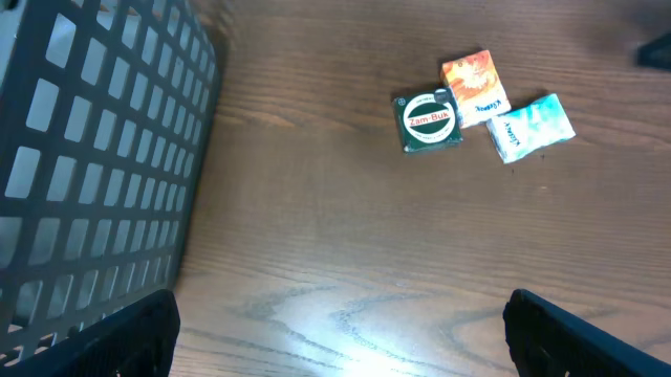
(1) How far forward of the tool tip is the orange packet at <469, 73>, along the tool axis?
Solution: 31.9 centimeters
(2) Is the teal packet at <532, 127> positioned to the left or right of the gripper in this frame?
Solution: right
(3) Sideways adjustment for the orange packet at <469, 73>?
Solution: right 14.3 centimeters
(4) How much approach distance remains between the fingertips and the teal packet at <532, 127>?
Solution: 27.7 centimeters
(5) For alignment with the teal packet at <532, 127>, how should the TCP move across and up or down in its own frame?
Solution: right 20.3 centimeters, down 2.5 centimeters
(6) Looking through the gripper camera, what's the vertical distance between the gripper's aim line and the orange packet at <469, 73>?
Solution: up 2.2 centimeters
